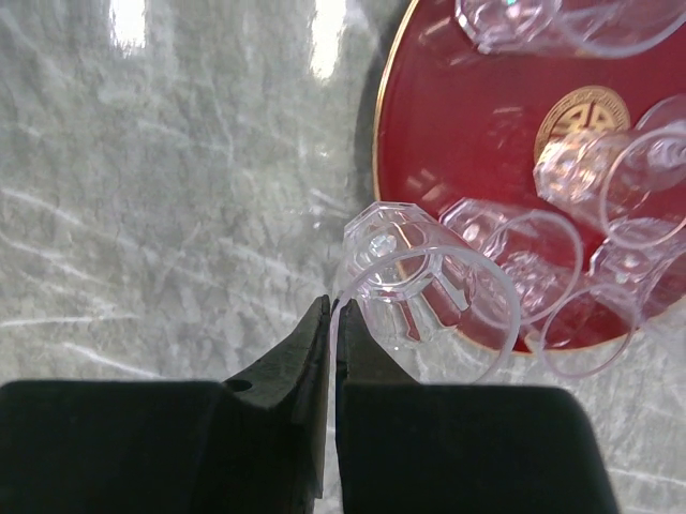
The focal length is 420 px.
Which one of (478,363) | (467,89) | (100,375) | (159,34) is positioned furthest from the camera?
(478,363)

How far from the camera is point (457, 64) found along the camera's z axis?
0.246 m

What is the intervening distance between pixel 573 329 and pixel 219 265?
0.851 ft

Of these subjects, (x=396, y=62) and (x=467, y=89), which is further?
(x=467, y=89)

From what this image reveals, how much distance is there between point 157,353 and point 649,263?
1.115 ft

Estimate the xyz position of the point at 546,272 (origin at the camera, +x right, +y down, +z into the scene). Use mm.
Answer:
(142, 13, 306)

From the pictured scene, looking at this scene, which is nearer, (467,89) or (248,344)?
(467,89)

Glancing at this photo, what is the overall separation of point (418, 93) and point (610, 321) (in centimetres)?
22.9

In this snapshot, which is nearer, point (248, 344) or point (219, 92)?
point (219, 92)

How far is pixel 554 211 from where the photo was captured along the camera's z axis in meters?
0.292

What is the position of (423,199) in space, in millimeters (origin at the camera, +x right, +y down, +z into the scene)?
(47, -35, 271)

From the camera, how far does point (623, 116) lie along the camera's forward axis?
0.914ft

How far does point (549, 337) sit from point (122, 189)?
0.984ft

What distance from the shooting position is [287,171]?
25.2 cm

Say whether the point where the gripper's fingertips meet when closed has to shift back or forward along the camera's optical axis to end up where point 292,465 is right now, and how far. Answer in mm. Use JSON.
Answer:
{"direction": "back", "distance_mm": 88}

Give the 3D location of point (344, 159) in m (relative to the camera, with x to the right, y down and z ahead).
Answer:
(-0.004, -0.058, 0.256)

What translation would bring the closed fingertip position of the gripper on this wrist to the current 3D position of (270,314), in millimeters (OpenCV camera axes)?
(-48, 21, 133)

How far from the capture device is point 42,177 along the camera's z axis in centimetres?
22.8

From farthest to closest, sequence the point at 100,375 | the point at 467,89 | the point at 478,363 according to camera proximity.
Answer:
the point at 478,363
the point at 100,375
the point at 467,89

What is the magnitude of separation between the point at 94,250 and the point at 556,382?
0.363m

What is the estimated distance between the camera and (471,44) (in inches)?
9.59

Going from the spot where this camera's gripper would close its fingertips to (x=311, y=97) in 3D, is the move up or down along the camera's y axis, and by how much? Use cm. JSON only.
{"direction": "up", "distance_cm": 10.8}

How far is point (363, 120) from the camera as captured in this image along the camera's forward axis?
251 mm

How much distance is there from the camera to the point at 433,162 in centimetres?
26.4

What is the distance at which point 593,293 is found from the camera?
0.321 m

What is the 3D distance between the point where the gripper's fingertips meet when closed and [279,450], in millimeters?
95

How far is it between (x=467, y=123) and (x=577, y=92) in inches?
2.99
